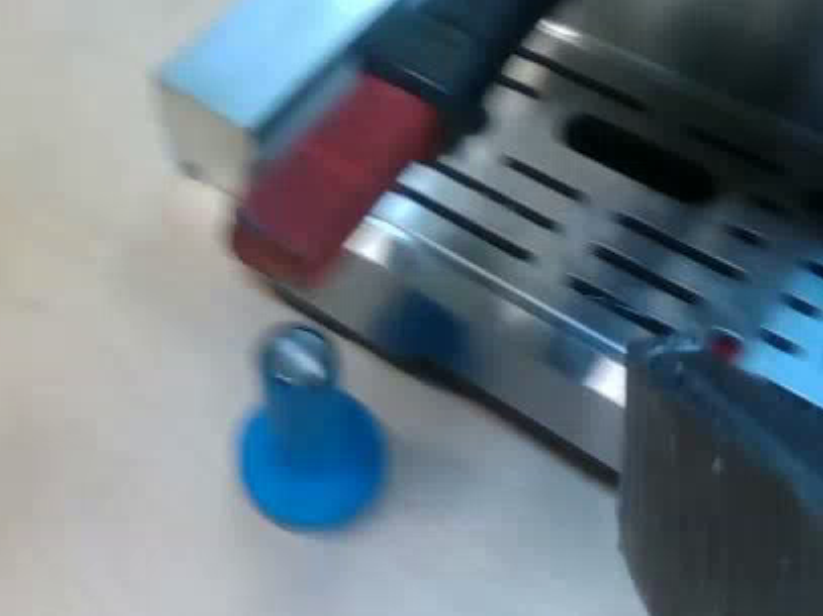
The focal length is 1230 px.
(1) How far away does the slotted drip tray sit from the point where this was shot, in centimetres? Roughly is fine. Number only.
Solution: 41
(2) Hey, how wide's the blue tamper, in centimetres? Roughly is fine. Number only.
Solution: 4
